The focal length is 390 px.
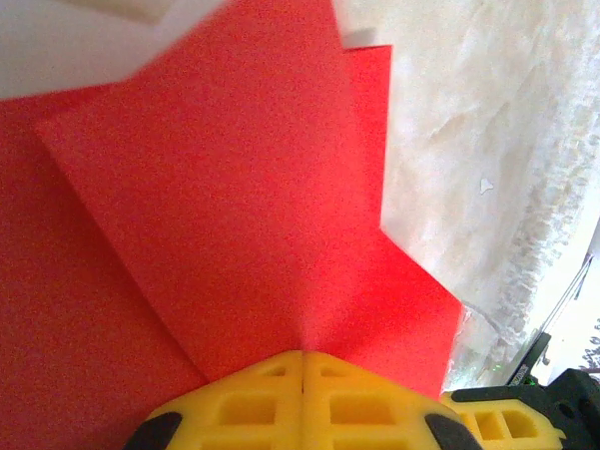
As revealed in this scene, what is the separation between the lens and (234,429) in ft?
0.195

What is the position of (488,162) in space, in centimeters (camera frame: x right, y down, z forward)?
(7.0, -2.3, 14.6)

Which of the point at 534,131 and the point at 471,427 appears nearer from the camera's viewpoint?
the point at 471,427

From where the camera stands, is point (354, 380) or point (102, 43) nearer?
point (102, 43)

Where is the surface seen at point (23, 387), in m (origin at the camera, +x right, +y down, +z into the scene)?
(-0.036, 0.021, 0.050)

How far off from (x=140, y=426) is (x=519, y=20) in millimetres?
152

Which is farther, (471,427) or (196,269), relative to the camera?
(471,427)

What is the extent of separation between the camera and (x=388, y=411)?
0.068 metres

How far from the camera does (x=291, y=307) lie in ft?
0.272

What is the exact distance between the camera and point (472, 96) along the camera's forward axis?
11.8cm

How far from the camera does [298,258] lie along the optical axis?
8.0cm

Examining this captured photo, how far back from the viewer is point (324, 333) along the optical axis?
0.094 metres

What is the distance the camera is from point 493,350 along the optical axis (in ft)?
0.867

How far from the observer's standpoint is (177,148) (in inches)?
2.18

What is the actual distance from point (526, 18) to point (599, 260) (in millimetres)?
581

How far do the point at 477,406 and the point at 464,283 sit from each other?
49 mm

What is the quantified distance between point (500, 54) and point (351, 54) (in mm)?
76

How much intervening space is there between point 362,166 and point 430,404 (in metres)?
0.049

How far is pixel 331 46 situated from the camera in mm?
70

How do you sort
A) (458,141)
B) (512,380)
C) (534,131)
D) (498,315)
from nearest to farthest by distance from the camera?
(458,141) → (534,131) → (498,315) → (512,380)

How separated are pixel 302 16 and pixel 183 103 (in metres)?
0.026

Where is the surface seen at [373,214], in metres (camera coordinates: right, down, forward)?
(0.018, -0.003, 0.095)

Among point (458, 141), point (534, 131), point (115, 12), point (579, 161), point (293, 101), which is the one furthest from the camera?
point (579, 161)
